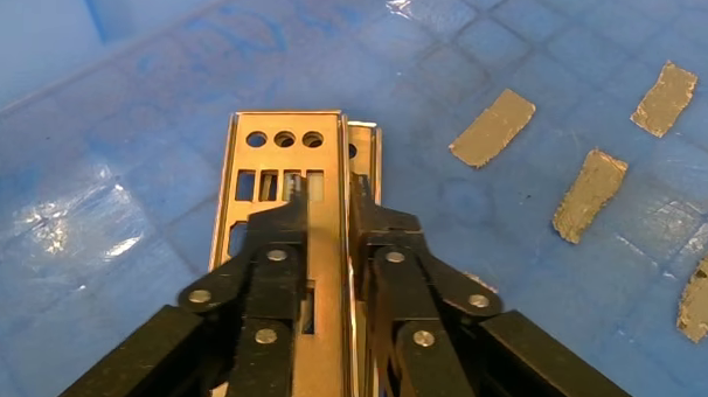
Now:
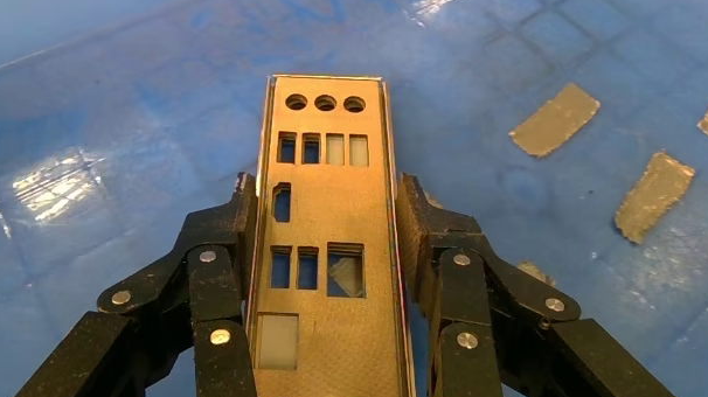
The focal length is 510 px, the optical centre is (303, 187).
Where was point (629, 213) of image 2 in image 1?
[566, 213]
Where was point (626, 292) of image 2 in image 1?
[566, 292]
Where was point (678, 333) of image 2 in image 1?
[616, 328]
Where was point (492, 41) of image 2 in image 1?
[429, 55]
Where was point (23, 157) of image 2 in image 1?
out of view
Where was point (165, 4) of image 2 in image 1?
[110, 52]
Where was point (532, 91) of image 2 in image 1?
[469, 101]
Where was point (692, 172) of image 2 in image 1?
[625, 166]
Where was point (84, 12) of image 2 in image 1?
[31, 70]
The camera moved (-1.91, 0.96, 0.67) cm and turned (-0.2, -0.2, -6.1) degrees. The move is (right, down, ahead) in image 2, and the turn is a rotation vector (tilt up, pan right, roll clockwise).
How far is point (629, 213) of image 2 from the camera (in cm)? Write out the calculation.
Same point in image 1: (566, 213)
Lens distortion: small
Without the rotation = (566, 213) rotated by (0.2, 0.2, 6.1) degrees = (564, 239)
Parallax in x = 564 - 629 = -65 px
Pixels from centre = 564 - 303 = 261 px
Depth = (focal length · move right - pixels from centre · move ahead) / parallax = (510 · (-1.91) - 261 · 0.67) / (-65) = (-974.1 - 174.87) / (-65) = -1148.97 / (-65) = 17.7 cm
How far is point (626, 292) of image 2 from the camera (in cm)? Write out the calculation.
Same point in image 1: (566, 292)
Lens distortion: small
Without the rotation = (566, 292) rotated by (0.2, 0.2, 6.1) degrees = (555, 318)
Parallax in x = 555 - 626 = -71 px
Pixels from centre = 555 - 303 = 252 px
Depth = (focal length · move right - pixels from centre · move ahead) / parallax = (510 · (-1.91) - 252 · 0.67) / (-71) = (-974.1 - 168.84) / (-71) = -1142.94 / (-71) = 16.1 cm
